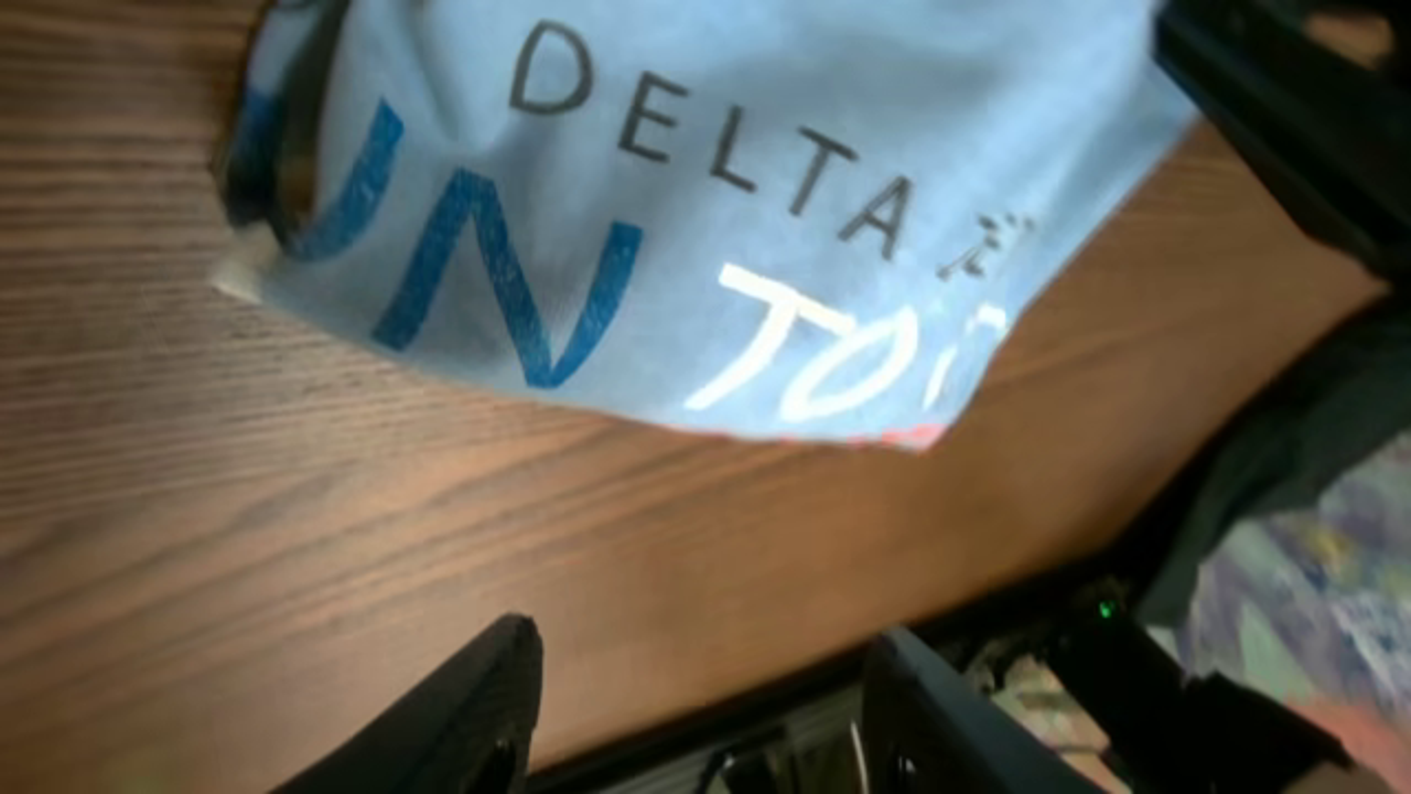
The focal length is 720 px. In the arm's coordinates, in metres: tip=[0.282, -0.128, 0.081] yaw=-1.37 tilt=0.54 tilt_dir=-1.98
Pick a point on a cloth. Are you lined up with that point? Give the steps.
Cloth: at (693, 217)
Going straight down, the gripper lands at: (581, 418)
Gap right in the picture ≈ 0.024 m
Gap up in the picture ≈ 0.032 m
Picture right, in the arm's axes = (cos(yaw), sin(yaw)) = (cos(-1.37), sin(-1.37)) = (0.199, -0.980)
Picture up, in the arm's axes = (-sin(yaw), cos(yaw)) = (0.980, 0.199)
Move = gap right × picture right + gap up × picture up = 0.024 × (0.199, -0.980) + 0.032 × (0.980, 0.199) = (0.036, -0.017) m
Target = tip + move = (0.282, -0.128) + (0.036, -0.017) = (0.318, -0.145) m
Length of the move = √(0.036² + (-0.017)²) = 0.040 m
Lined up (within 0.02 m)? 0.040 ≥ 0.02, so no
